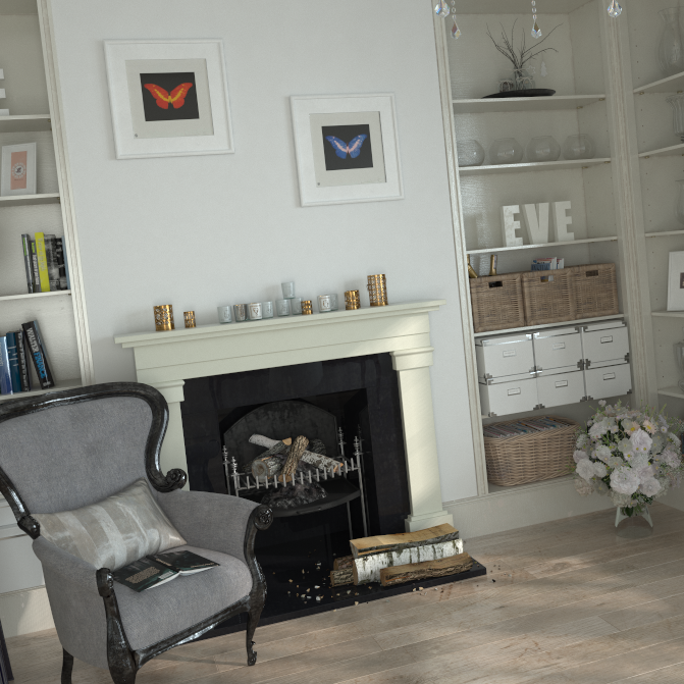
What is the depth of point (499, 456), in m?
4.617
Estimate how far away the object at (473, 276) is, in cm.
467.5
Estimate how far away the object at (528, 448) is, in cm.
470.6
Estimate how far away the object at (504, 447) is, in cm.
467.9
